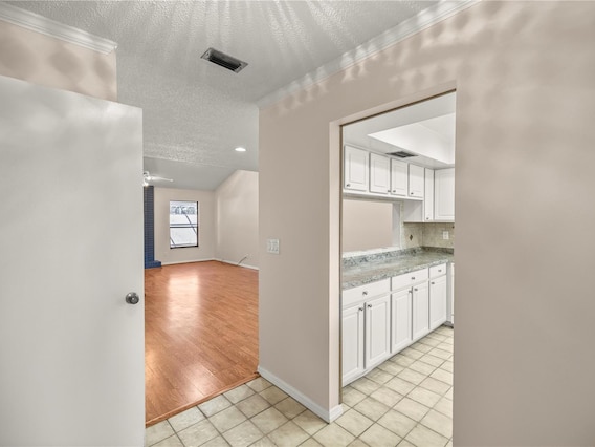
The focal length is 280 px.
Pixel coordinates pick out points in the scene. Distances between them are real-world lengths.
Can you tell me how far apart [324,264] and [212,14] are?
1511mm

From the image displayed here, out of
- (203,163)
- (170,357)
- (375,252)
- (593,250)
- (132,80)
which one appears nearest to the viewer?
(593,250)

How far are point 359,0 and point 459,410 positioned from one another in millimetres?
1954

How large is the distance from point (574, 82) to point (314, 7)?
3.63 feet

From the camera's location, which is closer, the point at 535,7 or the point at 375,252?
the point at 535,7

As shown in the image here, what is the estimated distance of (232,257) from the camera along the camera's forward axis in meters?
8.88

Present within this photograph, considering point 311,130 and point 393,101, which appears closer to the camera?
point 393,101

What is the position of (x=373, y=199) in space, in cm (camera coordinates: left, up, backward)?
(-95, 29, -346)

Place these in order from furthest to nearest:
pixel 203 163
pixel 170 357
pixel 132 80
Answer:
pixel 203 163 > pixel 170 357 > pixel 132 80

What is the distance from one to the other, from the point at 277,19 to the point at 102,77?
3.43ft

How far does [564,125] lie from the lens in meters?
0.98

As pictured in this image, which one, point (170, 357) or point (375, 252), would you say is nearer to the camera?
point (170, 357)

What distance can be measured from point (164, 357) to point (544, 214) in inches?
127

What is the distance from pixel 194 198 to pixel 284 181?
792 centimetres

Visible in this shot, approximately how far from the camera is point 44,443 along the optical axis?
1325mm

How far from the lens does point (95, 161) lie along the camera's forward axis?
1453 millimetres

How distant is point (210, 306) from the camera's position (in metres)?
4.56

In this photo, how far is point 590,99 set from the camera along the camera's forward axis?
0.93 m

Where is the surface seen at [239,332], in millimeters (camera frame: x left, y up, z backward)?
(705, -1334, -3516)

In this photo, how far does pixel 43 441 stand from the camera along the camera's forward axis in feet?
4.34

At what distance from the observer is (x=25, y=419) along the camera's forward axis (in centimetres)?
129

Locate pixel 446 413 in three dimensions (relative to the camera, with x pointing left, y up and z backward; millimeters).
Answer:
(-1037, -1316, -1900)

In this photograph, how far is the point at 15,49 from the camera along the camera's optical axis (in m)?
1.43
